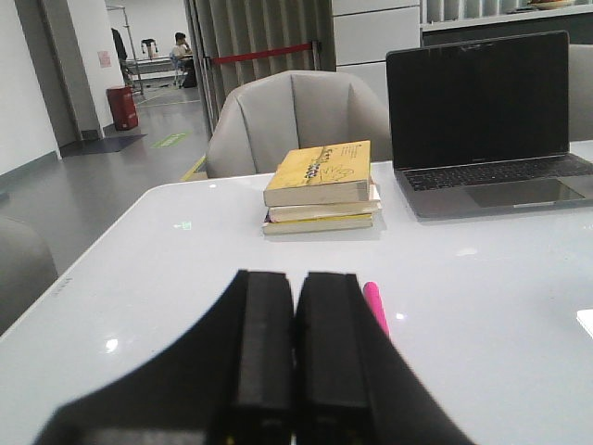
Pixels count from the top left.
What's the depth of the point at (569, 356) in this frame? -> 14.1 inches
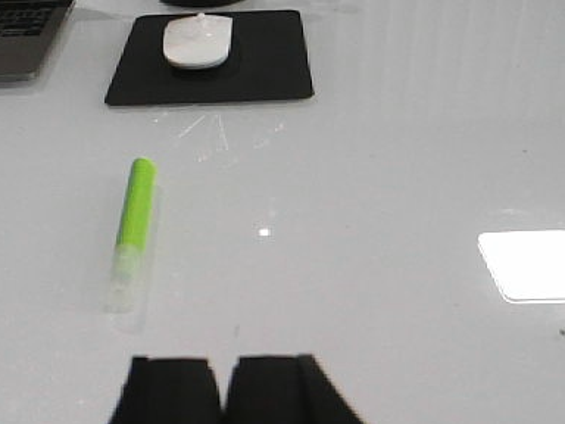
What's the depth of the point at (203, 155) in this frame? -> 19.3 inches
